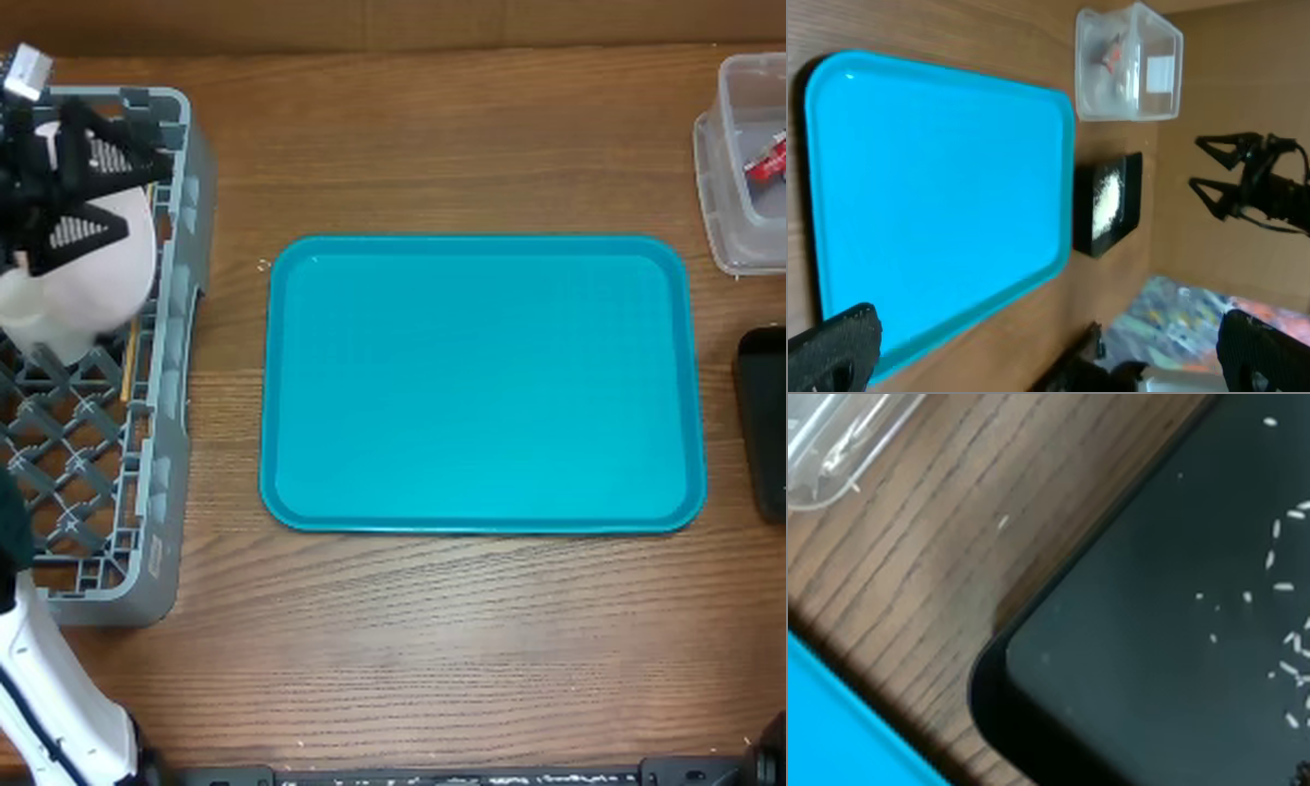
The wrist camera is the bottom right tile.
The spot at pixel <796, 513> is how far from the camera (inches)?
11.4 in
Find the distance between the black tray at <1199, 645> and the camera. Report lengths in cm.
29.5 cm
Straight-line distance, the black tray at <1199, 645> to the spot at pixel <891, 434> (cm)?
14.0 cm
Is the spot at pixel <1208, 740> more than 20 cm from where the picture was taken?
yes
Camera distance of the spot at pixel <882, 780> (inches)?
12.2 in
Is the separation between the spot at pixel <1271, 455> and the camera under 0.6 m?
yes
